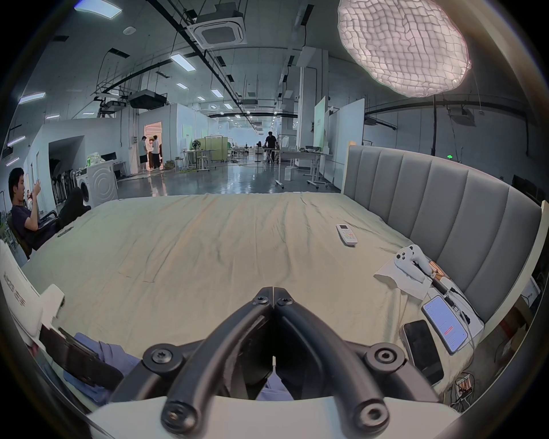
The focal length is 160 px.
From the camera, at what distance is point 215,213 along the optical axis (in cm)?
70.7

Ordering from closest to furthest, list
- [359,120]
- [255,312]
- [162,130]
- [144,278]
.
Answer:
[255,312]
[144,278]
[359,120]
[162,130]

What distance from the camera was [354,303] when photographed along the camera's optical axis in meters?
0.30

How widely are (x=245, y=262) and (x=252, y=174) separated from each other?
4.30 metres

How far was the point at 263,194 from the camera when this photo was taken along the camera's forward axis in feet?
3.27

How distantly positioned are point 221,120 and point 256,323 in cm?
765.0

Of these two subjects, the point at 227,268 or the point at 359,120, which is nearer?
the point at 227,268

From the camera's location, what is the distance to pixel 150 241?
46.3cm

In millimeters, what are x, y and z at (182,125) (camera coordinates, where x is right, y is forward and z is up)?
(-3900, 5387, 3977)

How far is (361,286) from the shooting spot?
0.34m

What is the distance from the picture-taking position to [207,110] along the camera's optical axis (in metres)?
5.77

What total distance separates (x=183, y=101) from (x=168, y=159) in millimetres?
2812

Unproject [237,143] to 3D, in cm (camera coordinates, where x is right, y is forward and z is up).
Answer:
(-154.5, 620.6, 318.5)

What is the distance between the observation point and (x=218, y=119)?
5910 mm

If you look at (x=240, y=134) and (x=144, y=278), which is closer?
(x=144, y=278)

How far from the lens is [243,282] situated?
356 millimetres

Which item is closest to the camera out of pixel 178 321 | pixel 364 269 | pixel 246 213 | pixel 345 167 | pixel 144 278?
pixel 178 321

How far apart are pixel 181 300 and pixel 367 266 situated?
487mm

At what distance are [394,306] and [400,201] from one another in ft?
1.56

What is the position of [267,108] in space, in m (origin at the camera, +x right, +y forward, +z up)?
(-0.309, 6.112, 4.951)

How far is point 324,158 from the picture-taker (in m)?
3.90

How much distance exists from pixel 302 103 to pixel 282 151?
346.6 cm

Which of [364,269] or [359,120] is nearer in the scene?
[364,269]
